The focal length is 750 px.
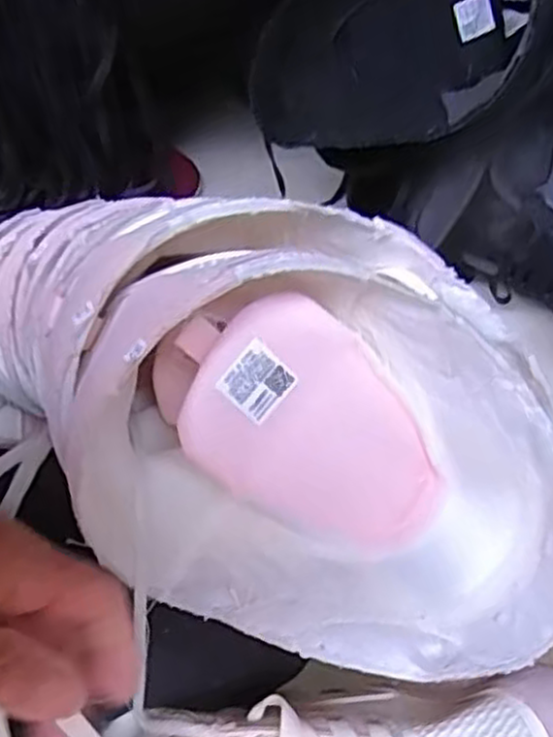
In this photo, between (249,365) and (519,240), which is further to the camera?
(519,240)

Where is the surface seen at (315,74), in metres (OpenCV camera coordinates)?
(0.031, -0.230, 0.652)

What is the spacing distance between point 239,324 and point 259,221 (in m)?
0.040

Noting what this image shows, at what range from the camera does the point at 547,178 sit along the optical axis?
0.650 m

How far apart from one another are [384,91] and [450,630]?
49.2 centimetres

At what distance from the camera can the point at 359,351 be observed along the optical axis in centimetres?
30.8

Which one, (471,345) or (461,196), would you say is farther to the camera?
(461,196)

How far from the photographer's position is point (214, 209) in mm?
297

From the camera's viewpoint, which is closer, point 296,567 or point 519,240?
point 296,567

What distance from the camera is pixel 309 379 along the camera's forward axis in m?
0.309

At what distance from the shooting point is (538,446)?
28.4cm

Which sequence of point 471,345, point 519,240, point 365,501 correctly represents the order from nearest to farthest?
point 471,345, point 365,501, point 519,240

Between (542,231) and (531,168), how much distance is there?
0.052m

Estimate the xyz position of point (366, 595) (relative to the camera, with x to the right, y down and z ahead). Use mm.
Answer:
(36, 92, 293)

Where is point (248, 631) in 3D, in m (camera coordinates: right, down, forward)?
(-0.011, 0.107, 0.290)

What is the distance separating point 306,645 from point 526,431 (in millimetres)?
119

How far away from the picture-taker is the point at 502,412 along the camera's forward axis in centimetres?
28.6

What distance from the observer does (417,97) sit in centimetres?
66.2

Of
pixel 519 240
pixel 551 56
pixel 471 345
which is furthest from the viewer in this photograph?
pixel 519 240

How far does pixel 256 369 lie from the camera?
303 mm

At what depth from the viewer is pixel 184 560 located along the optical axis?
0.314 meters

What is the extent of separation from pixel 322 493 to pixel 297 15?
1.426 ft

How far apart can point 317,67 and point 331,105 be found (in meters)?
0.031
